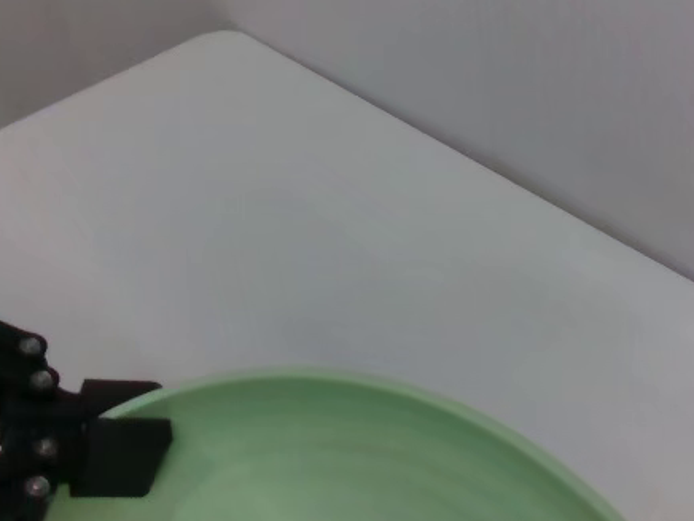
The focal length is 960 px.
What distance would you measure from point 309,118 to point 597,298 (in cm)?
25.1

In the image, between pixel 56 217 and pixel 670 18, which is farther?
pixel 56 217

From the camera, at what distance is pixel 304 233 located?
0.545 metres

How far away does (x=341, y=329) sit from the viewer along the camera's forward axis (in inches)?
18.93

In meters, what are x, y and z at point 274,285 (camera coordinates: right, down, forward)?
(-0.038, 0.013, 0.512)

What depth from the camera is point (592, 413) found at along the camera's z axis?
0.422m

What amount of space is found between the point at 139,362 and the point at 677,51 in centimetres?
29.1

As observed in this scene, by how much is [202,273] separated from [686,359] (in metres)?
0.253

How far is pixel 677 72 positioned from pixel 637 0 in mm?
37

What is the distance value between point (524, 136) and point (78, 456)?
1.063 feet

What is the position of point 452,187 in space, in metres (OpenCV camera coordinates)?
(0.062, -0.043, 0.558)

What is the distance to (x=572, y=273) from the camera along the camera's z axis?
489 millimetres

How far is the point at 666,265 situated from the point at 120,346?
28.1cm

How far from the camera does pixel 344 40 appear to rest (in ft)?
2.033

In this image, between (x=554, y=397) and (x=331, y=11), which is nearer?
(x=554, y=397)

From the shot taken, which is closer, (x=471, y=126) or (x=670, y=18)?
(x=670, y=18)

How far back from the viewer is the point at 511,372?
44.6 centimetres

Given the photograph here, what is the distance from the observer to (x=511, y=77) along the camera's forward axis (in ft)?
1.669

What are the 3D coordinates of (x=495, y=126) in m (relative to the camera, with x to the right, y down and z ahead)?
(0.085, -0.077, 0.546)

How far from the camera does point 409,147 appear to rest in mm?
600

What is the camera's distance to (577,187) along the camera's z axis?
517 millimetres
